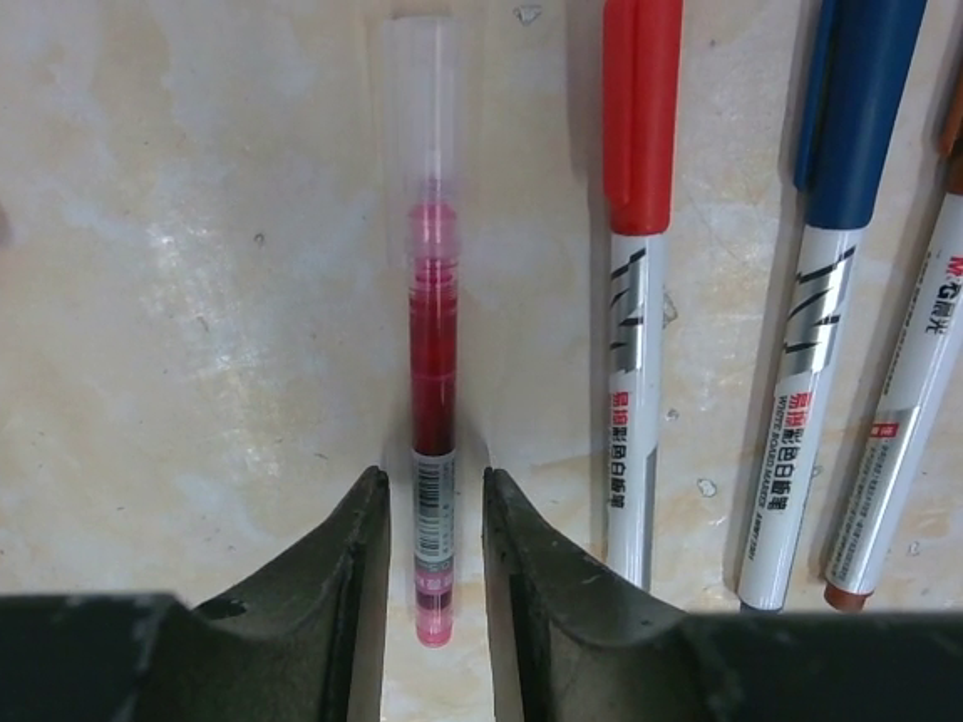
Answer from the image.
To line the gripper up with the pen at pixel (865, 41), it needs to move 6.8 centimeters to the right.
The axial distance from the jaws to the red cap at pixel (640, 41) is 3.0 centimeters.
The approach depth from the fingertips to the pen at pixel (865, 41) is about 3.1 centimeters.
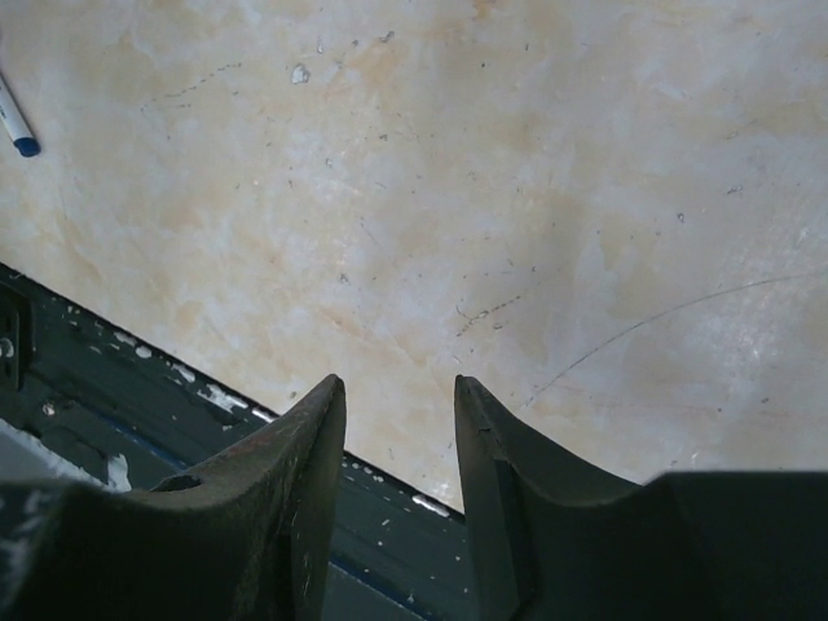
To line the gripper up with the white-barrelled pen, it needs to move 21.9 centimeters to the left.
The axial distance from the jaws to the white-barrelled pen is 18.2 centimeters.
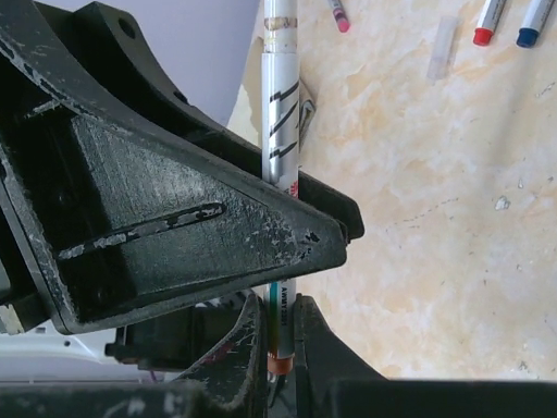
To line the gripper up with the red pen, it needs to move 4.2 centimeters to the right.
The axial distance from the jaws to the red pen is 37.1 centimeters.
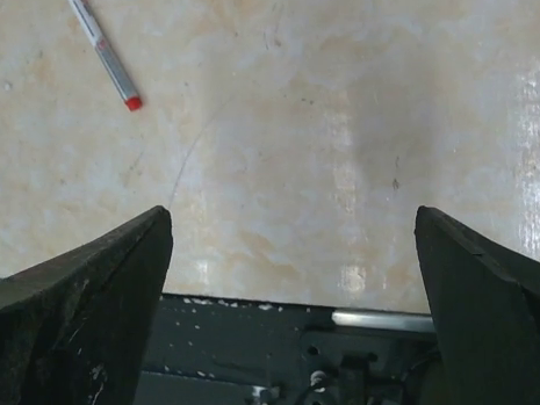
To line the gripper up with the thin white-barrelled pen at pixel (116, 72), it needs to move 13.3 centimeters to the left.
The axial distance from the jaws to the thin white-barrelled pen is 17.2 centimeters.
